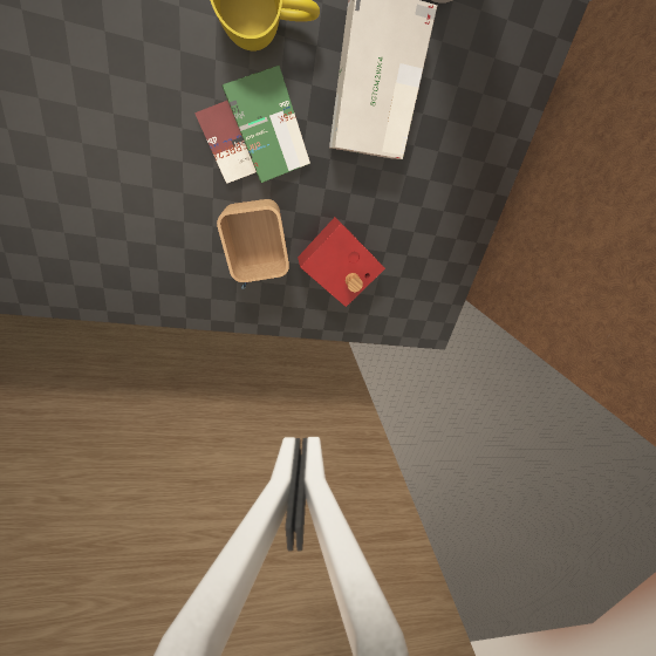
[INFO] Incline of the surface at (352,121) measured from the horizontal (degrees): 0
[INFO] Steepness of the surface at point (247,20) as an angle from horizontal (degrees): 0
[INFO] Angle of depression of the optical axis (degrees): 60
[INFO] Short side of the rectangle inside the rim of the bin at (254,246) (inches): 3
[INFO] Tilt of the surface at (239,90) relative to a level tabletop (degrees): 10
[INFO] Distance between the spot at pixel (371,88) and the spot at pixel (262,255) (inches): 10
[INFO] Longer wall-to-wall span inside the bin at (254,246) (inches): 3
